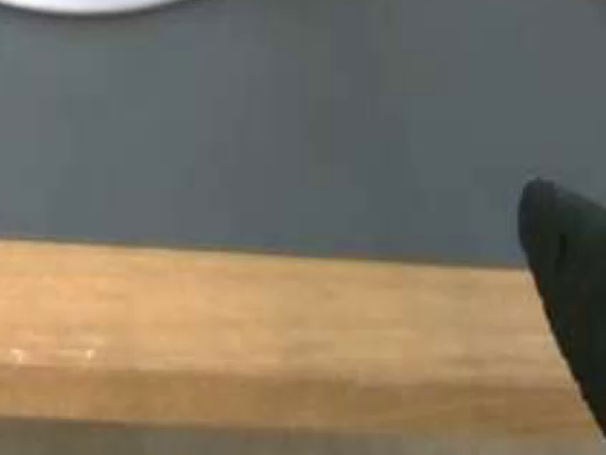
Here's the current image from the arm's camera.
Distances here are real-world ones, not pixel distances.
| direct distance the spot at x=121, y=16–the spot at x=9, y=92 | 5 cm |
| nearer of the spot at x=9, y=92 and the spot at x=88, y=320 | The spot at x=88, y=320 |
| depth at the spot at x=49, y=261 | 20 cm |
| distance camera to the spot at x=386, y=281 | 22 cm |
